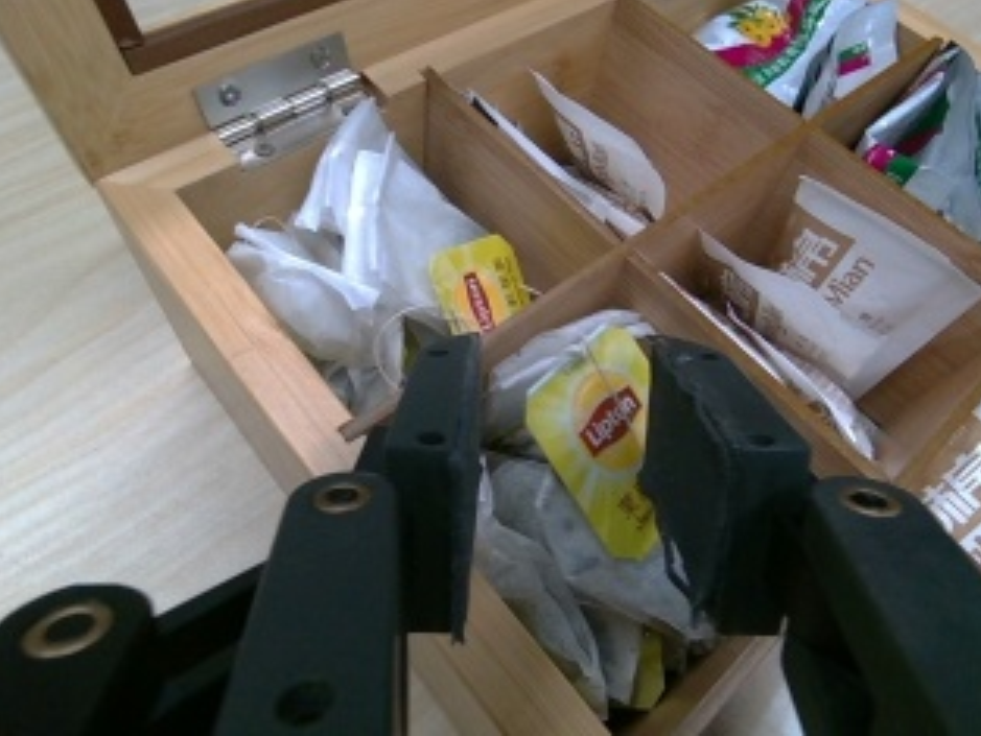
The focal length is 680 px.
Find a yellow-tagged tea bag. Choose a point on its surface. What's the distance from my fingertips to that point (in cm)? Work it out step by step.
Where the fingertips would meet: at (569, 405), depth: about 11.4 cm
Yellow-tagged tea bag: at (587, 414), depth: about 10.7 cm
Ahead = object depth - fingertip depth = 10.7 - 11.4 = -0.7 cm
Right of the fingertips: about 0.2 cm
Down from the fingertips: about 0.1 cm
Distance = sqrt(ahead^2 + right^2 + down^2) = sqrt((-0.7)^2 + 0.2^2 + 0.1^2) = 0.7 cm
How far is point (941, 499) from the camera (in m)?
0.150
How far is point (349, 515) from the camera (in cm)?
6.7
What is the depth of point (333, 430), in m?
0.119
